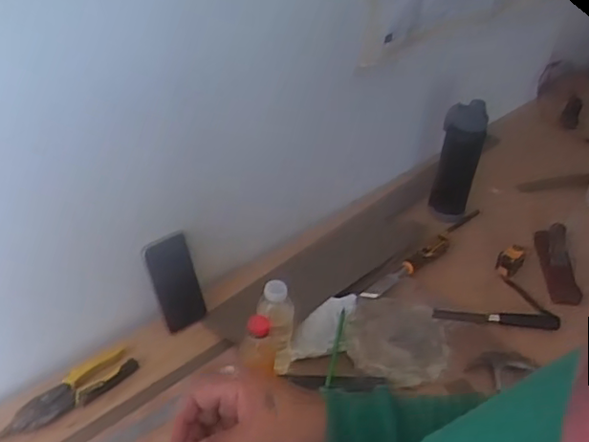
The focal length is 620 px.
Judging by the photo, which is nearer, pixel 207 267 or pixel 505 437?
pixel 505 437

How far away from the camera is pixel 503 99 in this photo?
1.736 meters

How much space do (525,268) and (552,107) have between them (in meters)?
0.618

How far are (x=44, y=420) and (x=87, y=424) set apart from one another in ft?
0.219

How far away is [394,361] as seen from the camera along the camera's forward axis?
101.3 centimetres

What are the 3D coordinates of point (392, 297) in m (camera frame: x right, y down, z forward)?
(0.180, 0.140, 1.134)

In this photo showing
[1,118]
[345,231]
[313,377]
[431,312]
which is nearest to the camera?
[1,118]

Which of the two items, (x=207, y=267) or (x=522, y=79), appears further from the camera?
(x=522, y=79)

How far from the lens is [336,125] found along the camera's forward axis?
161.9 centimetres

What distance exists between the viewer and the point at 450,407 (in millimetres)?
496

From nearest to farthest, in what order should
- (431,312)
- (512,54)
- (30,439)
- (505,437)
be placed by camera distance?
(505,437) < (30,439) < (431,312) < (512,54)

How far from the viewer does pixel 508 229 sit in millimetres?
1335

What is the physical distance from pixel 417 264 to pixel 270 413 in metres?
0.790

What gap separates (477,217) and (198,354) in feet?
2.265

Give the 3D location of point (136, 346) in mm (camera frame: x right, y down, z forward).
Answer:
(-266, 212, 1037)

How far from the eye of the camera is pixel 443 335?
1.072 metres

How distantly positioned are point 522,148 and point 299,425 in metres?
1.242

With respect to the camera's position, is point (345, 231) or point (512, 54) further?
point (512, 54)

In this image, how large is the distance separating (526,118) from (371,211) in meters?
0.588

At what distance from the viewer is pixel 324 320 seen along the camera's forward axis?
3.417 feet

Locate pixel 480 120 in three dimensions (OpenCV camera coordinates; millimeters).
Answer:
(357, -194, 1182)

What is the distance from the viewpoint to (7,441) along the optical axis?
2.896 feet

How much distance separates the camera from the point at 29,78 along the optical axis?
0.671m
